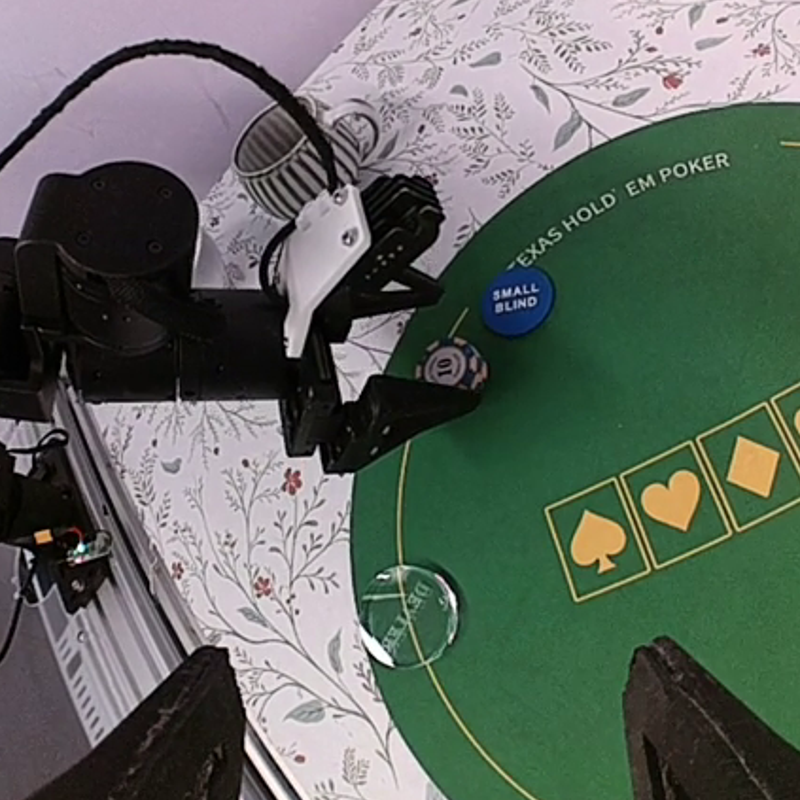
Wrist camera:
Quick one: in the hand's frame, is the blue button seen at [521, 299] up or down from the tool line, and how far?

Go 5.6 cm down.

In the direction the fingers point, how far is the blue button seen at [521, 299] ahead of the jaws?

31.2 cm.

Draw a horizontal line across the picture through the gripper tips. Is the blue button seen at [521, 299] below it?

No.

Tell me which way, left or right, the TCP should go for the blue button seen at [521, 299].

Going by the photo, right.

